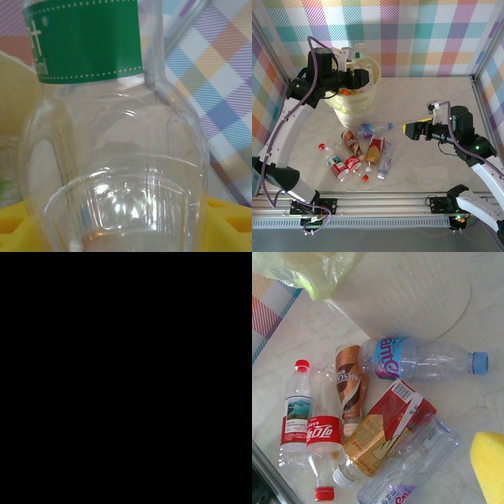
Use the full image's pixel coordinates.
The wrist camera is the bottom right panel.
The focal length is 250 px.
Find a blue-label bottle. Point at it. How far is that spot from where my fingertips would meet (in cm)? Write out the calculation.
Where the fingertips would meet: at (346, 446), depth ≈ 9.3 cm
Blue-label bottle: at (421, 358), depth ≈ 37.8 cm
Ahead = object depth - fingertip depth = 37.8 - 9.3 = 28.5 cm
Right of the fingertips ≈ 11.9 cm
Down from the fingertips ≈ -2.6 cm
Straight-line distance = √(ahead² + right² + down²) = √(28.5² + 11.9² + (-2.6)²) = 31.0 cm
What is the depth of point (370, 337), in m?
0.484
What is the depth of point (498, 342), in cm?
37.3
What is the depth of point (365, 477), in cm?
36.7
